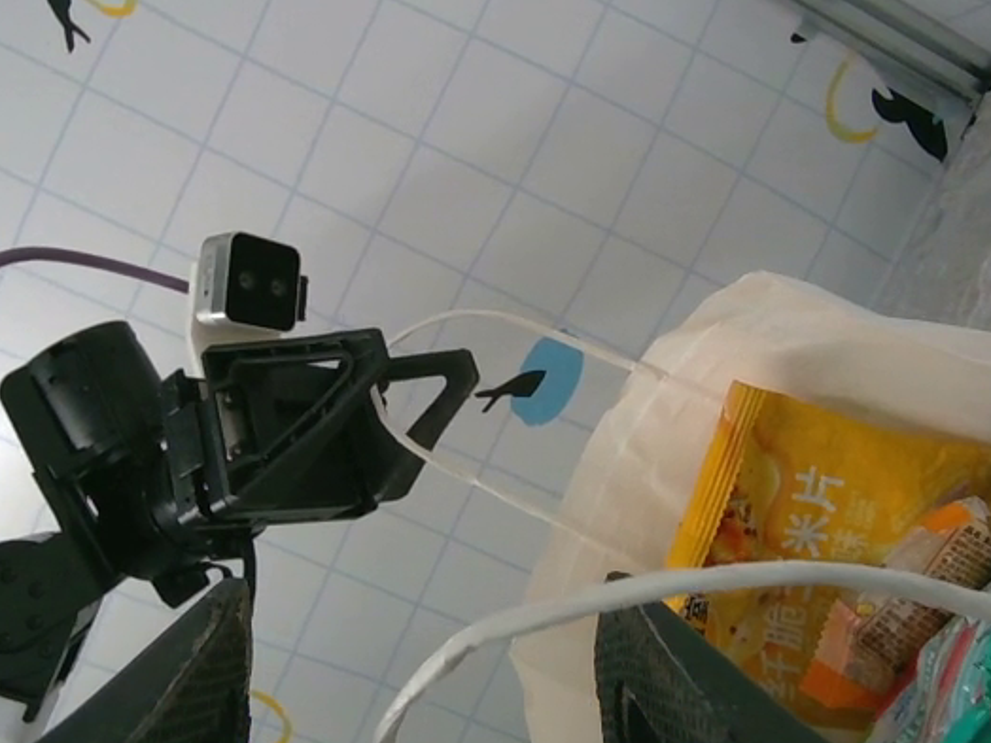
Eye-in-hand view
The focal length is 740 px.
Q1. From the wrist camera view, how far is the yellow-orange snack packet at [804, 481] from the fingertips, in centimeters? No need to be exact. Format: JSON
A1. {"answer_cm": 23}

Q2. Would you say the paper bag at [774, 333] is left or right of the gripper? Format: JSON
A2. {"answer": "right"}

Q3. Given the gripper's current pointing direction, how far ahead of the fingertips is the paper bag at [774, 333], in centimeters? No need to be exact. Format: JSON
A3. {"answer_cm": 17}

